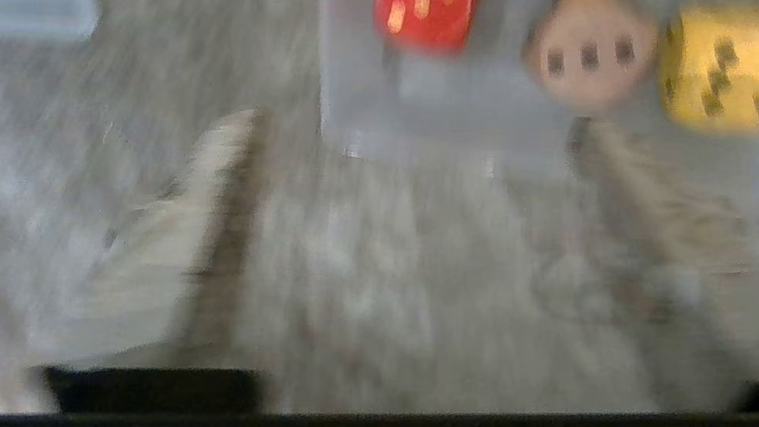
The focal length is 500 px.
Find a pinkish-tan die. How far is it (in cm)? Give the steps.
Pixel: (590, 52)
Edge pixels: (547, 18), (638, 82)
Size in the image = sqrt((638 - 547)^2 + (82 - 18)^2) = 111 px
Real size ≈ 5.3 cm
Distance from the camera = focal length * real size / size in the image = 500 * 5.3 / 111 = 23.9 cm
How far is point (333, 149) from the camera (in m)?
0.370
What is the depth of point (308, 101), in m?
0.359
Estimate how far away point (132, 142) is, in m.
0.427
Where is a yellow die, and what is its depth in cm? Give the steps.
Pixel: (739, 47)
Edge pixels: (737, 2), (737, 133)
Size in the image = 133 - 2 = 131 px
Real size ≈ 6.2 cm
Distance from the camera = focal length * real size / size in the image = 500 * 6.2 / 131 = 23.7 cm
